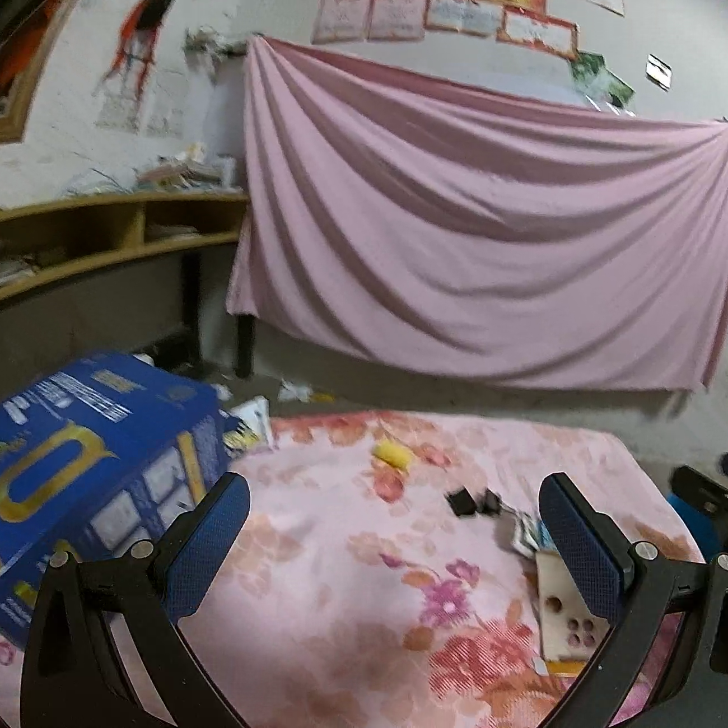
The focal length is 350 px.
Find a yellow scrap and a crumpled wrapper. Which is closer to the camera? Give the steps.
Yellow scrap: at (393, 453), depth ≈ 27.0 cm
Crumpled wrapper: at (525, 532), depth ≈ 19.8 cm
Compare the depths: 19.8 < 27.0
Answer: crumpled wrapper
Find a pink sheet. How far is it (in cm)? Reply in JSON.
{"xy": [473, 224], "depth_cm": 92.9}
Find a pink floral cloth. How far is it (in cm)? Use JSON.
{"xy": [332, 560], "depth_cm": 16.7}
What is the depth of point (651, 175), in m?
0.728
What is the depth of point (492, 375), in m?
1.049
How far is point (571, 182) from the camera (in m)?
0.818
